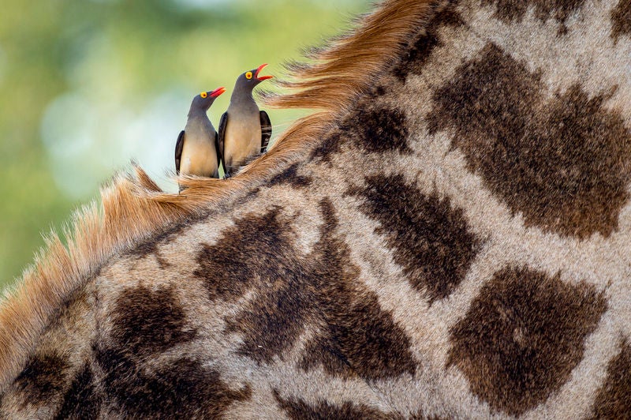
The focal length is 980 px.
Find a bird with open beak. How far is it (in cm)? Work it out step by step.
Location: (244, 123)
Opposite edges: (231, 174), (254, 69)
Apparent span = sqrt((254 - 231)**2 + (174 - 69)**2) = 107 px
Real span ~ 12.5 cm
Distance = focal length * real span / apparent span = 980 * 12.5 / 107 = 114.5 cm
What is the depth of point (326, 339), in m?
1.015
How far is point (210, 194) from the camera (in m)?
1.053
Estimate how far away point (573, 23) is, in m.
1.028
